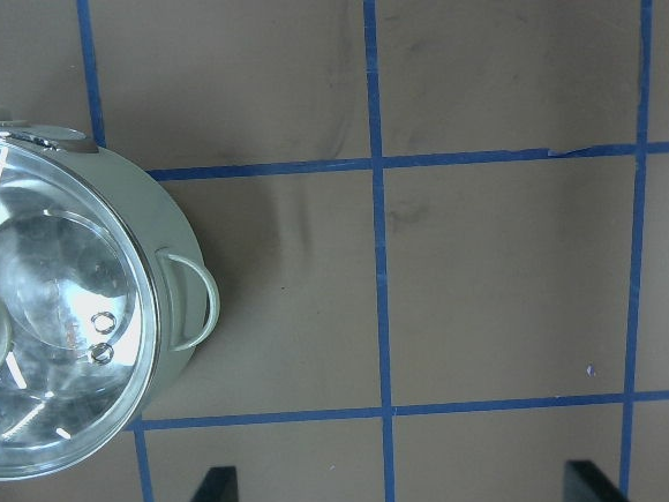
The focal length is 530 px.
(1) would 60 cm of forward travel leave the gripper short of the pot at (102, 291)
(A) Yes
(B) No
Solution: B
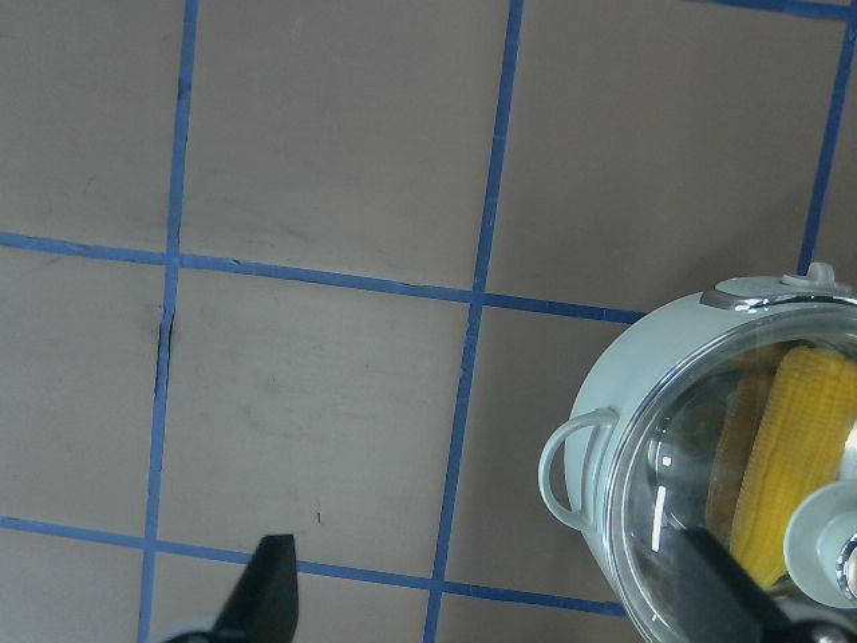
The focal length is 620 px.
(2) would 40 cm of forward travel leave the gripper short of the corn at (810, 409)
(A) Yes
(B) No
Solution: B
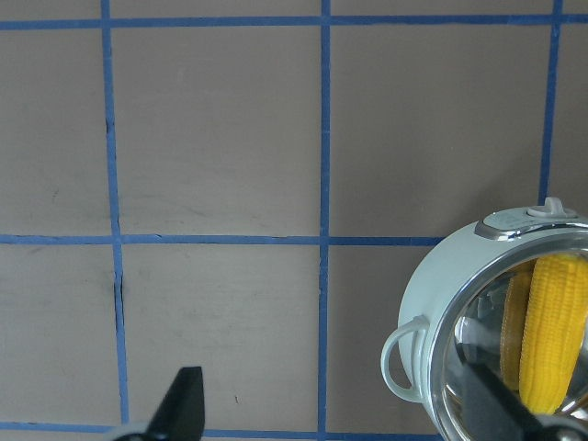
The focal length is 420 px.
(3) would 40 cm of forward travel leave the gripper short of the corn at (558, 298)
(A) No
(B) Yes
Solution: A
